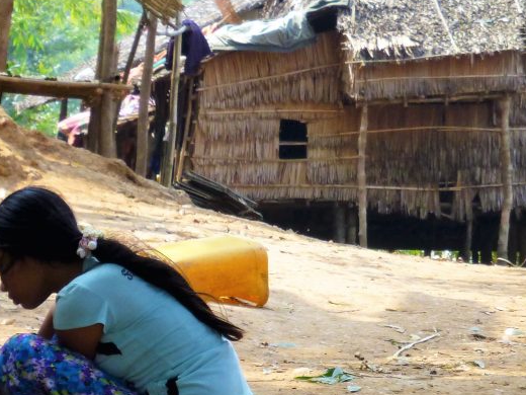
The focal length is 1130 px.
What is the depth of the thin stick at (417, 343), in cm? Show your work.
Edges: (392, 356), (439, 331)
Actual span ≈ 41.6 cm
Apparent span = sqrt((439 - 392)^2 + (356 - 331)^2) = 53 px
Depth = focal length * actual span / apparent span = 1130 * 41.6 / 53 = 886.9 cm
